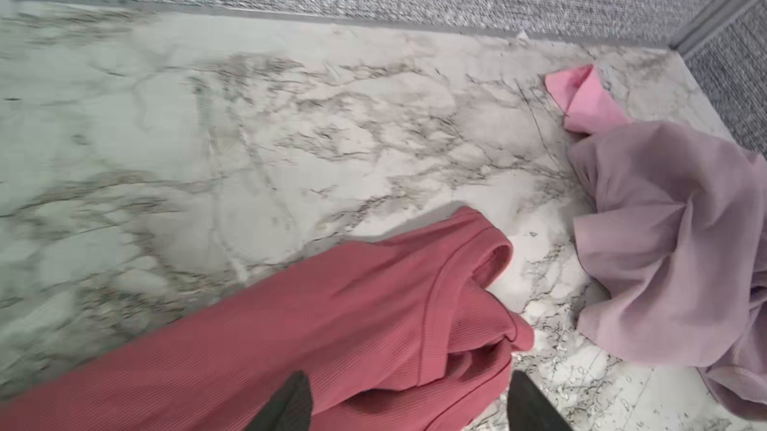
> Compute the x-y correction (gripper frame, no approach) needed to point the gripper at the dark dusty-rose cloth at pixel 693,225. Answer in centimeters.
You'd move 27.9 cm to the right and 6.5 cm down.
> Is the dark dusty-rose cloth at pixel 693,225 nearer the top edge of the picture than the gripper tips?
Yes.
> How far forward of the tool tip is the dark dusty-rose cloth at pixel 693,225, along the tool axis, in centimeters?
Close to 20.1 cm.
